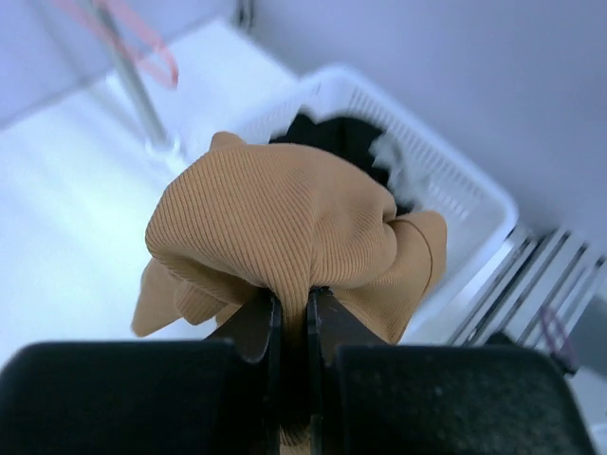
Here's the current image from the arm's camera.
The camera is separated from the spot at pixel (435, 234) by 17 centimetres.
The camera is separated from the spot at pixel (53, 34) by 56 centimetres.
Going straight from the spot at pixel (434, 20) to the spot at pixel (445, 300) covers 39 centimetres.
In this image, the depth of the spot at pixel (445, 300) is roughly 41 centimetres.
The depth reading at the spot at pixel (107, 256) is 51 centimetres.
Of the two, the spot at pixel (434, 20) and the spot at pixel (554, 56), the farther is the spot at pixel (434, 20).
